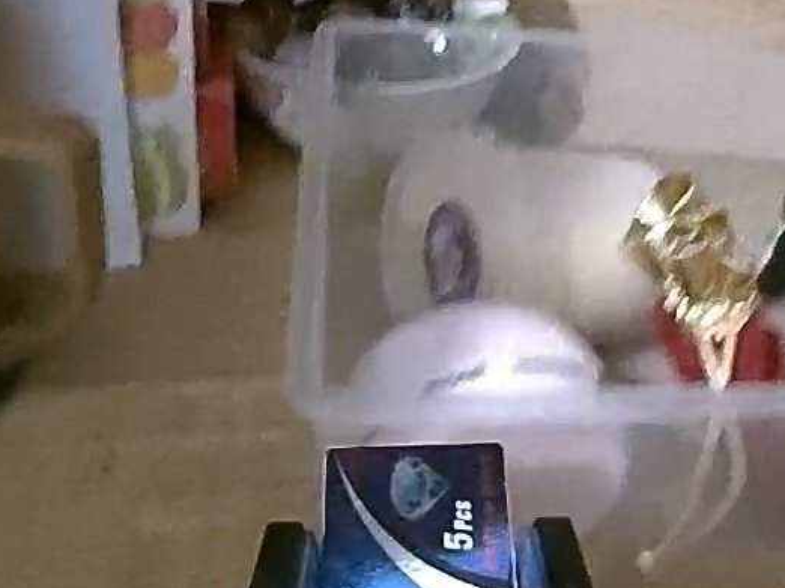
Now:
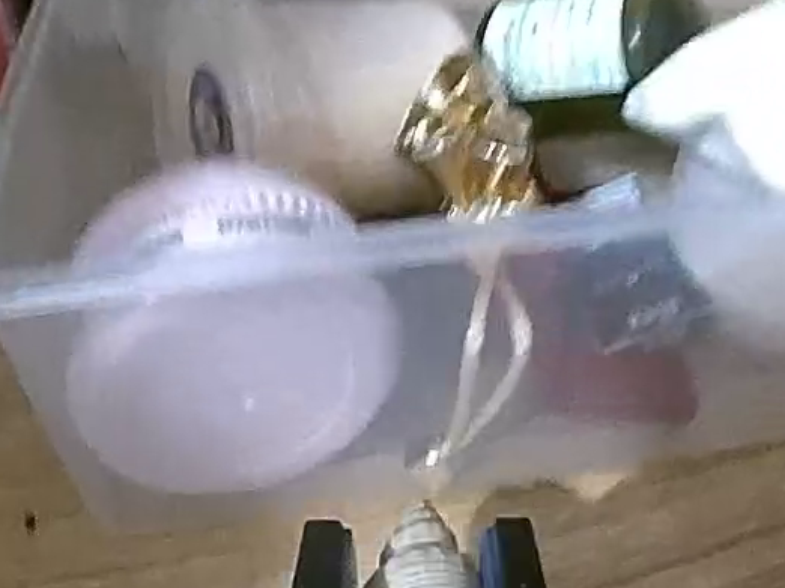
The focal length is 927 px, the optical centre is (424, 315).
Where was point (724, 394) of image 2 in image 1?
out of view
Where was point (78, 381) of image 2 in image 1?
hidden
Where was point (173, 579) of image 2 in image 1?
out of view
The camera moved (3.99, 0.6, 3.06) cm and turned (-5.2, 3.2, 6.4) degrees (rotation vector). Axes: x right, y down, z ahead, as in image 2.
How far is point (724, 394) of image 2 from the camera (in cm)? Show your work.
In image 1: out of view, so can't triangulate
Estimated depth ~ 17.9 cm
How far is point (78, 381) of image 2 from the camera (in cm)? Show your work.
In image 1: hidden, so can't triangulate
Estimated depth ~ 14.1 cm
